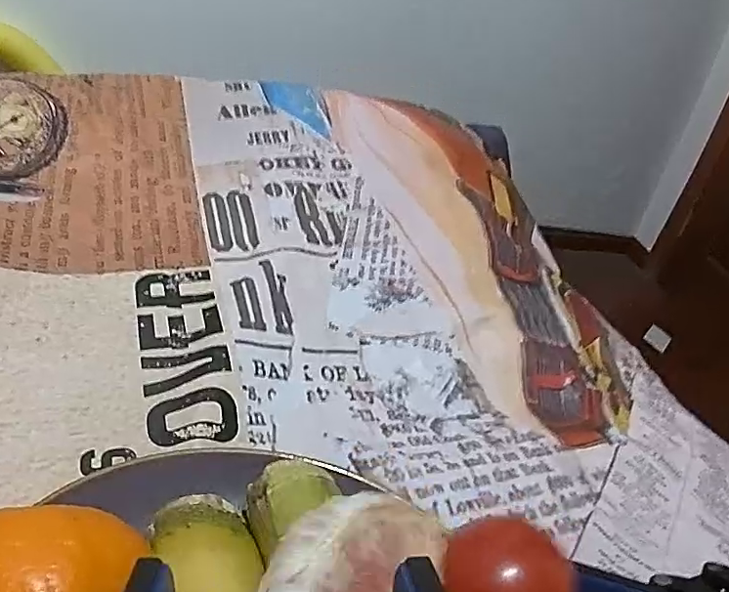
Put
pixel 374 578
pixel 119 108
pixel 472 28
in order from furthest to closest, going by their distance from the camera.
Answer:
pixel 472 28, pixel 119 108, pixel 374 578

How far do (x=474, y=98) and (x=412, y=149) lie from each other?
1140 millimetres

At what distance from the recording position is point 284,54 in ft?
3.957

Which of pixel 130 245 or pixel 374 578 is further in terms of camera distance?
pixel 130 245

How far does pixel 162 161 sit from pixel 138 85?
0.112 m

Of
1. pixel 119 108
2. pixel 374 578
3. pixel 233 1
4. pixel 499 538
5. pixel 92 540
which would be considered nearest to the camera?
pixel 92 540

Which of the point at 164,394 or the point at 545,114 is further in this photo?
the point at 545,114

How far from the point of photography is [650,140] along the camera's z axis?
1872 mm

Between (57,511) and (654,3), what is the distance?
1.929 metres

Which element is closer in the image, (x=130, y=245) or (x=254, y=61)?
(x=130, y=245)

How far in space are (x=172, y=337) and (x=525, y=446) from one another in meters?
0.182

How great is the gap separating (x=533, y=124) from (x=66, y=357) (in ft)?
5.218

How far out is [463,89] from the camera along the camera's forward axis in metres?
1.457

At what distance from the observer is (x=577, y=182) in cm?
185.2

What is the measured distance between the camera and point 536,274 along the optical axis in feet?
1.385

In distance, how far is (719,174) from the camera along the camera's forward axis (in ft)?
5.906

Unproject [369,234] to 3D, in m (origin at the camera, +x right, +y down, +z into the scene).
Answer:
(0.004, -0.039, 0.378)

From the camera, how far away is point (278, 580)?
0.435 ft

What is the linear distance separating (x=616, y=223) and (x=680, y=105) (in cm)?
51.5

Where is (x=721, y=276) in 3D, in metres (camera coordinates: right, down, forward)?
(1.231, -0.127, 1.816)

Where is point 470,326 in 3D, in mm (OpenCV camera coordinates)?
(60, 16, 335)

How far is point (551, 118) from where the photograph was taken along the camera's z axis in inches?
64.51

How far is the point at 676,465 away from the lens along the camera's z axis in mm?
304
